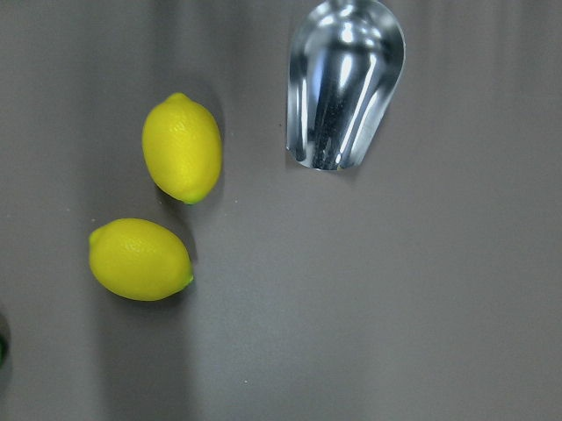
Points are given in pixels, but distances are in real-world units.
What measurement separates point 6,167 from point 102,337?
0.183 metres

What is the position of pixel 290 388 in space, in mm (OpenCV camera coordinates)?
(8, 183, 413)

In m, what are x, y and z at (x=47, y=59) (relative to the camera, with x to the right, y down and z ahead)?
(-0.211, -0.135, 0.364)

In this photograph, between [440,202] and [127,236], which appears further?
[440,202]

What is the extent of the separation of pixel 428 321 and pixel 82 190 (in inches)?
14.26

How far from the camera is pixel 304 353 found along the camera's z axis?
41.0 cm

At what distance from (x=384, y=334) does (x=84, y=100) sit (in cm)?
36.6

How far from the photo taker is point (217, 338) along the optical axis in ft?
1.321

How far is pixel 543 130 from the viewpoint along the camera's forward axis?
398mm

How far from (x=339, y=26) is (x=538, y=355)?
388mm

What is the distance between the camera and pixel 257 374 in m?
0.409

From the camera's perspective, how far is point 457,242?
0.406m

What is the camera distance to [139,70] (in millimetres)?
370

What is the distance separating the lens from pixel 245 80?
376mm

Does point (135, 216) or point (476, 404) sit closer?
point (135, 216)

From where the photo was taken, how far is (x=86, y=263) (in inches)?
15.25

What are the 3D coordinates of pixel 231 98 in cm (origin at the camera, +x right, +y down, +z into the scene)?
(-4.7, -10.3, 37.7)

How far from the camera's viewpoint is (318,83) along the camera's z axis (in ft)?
1.171

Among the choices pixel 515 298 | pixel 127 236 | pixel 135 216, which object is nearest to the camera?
pixel 127 236

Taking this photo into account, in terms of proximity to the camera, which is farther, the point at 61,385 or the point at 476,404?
the point at 476,404

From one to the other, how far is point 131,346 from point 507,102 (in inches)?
17.21

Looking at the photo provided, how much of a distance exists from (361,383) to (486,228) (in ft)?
0.665

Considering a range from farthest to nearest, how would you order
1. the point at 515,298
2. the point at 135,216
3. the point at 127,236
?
the point at 515,298 > the point at 135,216 > the point at 127,236
